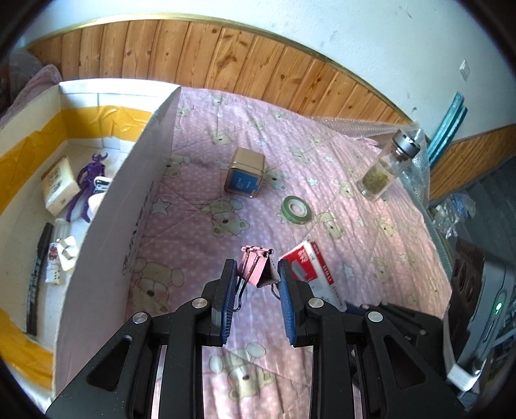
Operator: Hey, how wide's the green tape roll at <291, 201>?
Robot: 0.048 m
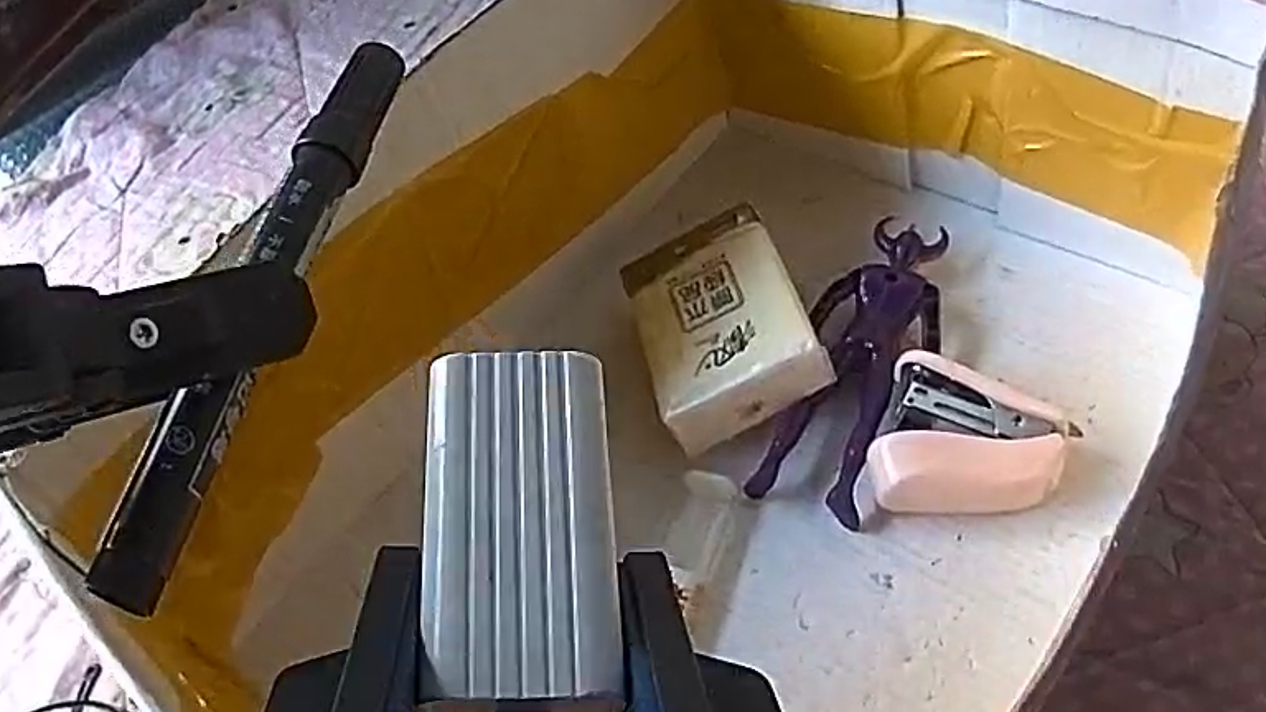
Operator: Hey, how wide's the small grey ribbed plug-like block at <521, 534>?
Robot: 0.021 m
